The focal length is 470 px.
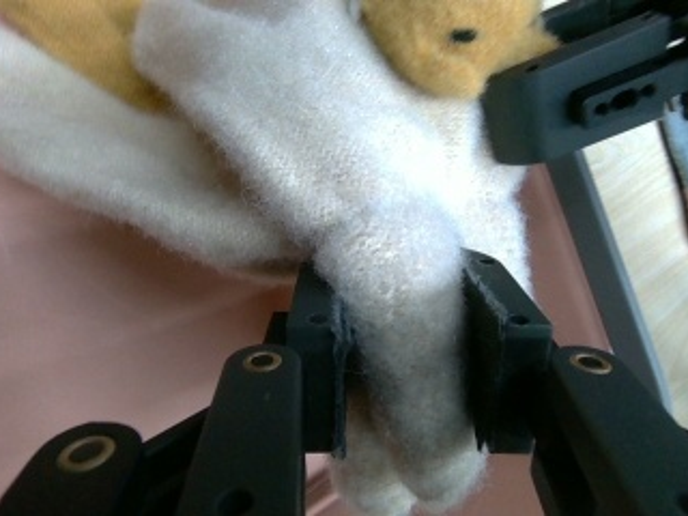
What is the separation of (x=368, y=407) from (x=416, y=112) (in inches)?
2.49

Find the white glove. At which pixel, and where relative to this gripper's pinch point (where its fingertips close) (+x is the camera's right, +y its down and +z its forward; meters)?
(330, 205), offset (-0.015, -0.018, -0.023)

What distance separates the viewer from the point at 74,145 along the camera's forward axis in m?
0.118

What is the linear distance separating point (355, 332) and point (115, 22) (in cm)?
11.2

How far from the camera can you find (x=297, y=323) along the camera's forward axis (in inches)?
3.04

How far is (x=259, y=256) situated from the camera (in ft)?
0.332

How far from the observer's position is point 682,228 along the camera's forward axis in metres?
0.370

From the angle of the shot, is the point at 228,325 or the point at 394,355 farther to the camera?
the point at 228,325

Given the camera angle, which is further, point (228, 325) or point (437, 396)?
point (228, 325)

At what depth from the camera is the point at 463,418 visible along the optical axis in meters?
0.087

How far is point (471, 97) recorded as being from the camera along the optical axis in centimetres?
9.8

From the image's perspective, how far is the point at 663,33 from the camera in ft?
0.317

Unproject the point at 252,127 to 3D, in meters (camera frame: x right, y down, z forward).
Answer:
(-0.018, -0.026, 0.093)

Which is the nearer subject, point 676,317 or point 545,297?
point 545,297

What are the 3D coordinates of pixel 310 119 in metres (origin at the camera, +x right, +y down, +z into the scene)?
(-0.007, -0.028, 0.094)

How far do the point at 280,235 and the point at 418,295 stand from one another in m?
0.032

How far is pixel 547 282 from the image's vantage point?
0.532 ft

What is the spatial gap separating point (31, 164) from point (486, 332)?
0.364 feet
